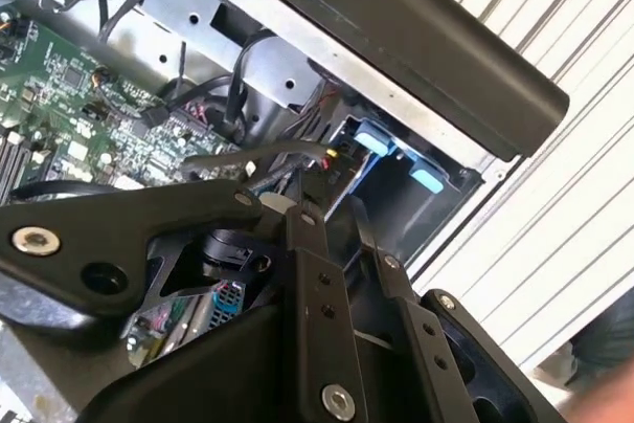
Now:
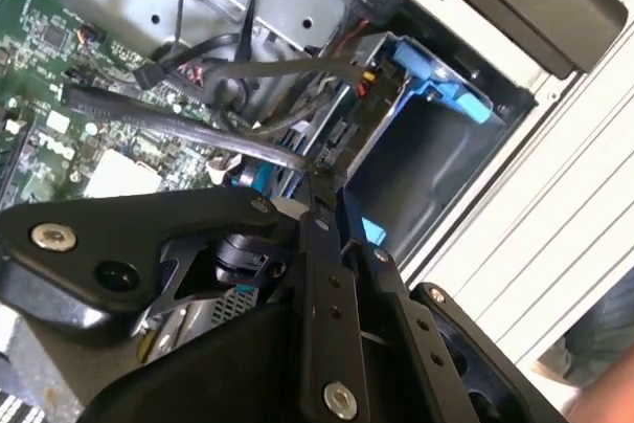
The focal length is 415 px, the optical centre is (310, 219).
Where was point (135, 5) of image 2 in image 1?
[144, 47]
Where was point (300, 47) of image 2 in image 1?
[284, 105]
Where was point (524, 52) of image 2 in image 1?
[470, 139]
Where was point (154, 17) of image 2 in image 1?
[162, 57]
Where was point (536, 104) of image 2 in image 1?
[483, 181]
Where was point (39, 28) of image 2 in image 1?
[60, 70]
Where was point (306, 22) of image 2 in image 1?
[288, 83]
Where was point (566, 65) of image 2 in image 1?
[510, 150]
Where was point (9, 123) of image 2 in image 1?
[35, 154]
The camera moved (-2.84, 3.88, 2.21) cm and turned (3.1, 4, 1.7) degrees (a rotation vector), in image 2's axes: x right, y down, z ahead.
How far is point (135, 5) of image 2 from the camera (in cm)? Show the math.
In image 1: (144, 47)
Lens distortion: small
Corrected for the turn = (144, 47) rotated by (-3.1, -4, -1.7) degrees = (108, 73)
Disparity in y = 73 − 5 = 68 px
Pixels from centre = 73 − 219 = -146 px
Depth = (focal length × move down − pixels from centre × move ahead) / disparity = (415 × 3.88 − (-146) × 2.21) / 68 = (1610.2 − (-322.66)) / 68 = 1932.86 / 68 = 28.4 cm
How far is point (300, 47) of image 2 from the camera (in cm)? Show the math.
In image 1: (284, 105)
Lens distortion: small
Corrected for the turn = (284, 105) rotated by (-3.1, -4, -1.7) degrees = (252, 129)
Disparity in y = 129 − 47 = 82 px
Pixels from centre = 129 − 219 = -90 px
Depth = (focal length × move down − pixels from centre × move ahead) / disparity = (415 × 3.88 − (-90) × 2.21) / 82 = (1610.2 − (-198.9)) / 82 = 1809.1 / 82 = 22.1 cm
